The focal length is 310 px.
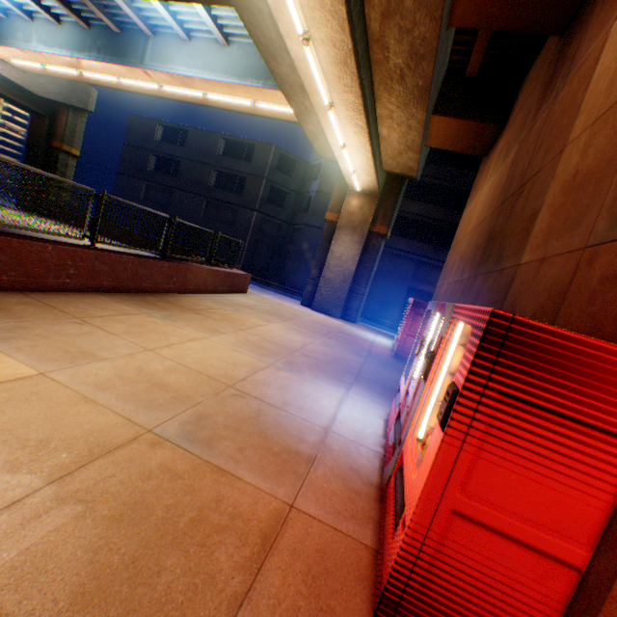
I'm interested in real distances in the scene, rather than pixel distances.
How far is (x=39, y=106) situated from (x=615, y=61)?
27.6 m

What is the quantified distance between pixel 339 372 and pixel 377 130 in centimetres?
797

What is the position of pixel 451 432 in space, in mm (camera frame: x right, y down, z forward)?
(812, 702, 1749)

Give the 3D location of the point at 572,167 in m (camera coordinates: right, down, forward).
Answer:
(2.95, -1.58, 3.45)

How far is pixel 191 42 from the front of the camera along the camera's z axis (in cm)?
1198

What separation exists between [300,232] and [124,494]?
2783 cm

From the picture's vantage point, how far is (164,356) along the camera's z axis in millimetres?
4750

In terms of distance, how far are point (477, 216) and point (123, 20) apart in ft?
50.8

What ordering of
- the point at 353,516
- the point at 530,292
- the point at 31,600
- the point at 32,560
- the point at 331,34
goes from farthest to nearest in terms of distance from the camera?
1. the point at 331,34
2. the point at 530,292
3. the point at 353,516
4. the point at 32,560
5. the point at 31,600

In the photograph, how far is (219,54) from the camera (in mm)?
11672

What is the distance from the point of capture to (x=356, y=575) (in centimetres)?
216

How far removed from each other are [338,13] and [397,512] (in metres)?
7.15

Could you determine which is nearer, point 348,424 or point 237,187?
point 348,424

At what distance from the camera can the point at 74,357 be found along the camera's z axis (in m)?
3.90

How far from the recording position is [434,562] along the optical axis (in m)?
1.80

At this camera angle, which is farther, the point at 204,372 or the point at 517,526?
the point at 204,372

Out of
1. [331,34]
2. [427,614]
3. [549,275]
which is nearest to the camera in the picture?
[427,614]

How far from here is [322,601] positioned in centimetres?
192

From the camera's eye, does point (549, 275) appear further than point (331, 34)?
No

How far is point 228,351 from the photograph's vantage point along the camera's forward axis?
19.2 feet

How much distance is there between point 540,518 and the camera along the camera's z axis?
5.40ft

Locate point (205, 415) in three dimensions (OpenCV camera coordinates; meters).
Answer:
(-1.17, 1.22, 3.51)

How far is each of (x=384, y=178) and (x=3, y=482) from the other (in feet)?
49.9
